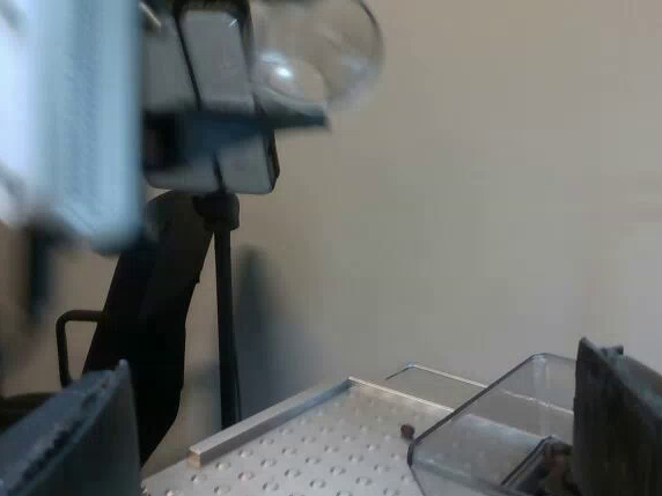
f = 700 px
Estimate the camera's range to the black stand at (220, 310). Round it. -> Roughly 115 centimetres.
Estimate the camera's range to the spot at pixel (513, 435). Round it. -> Roughly 39 centimetres.
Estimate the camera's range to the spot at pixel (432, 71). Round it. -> Roughly 129 centimetres.
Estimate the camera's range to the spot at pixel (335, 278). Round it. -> Roughly 151 centimetres.
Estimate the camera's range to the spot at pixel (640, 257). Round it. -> Roughly 111 centimetres.
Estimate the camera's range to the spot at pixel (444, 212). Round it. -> Roughly 132 centimetres.
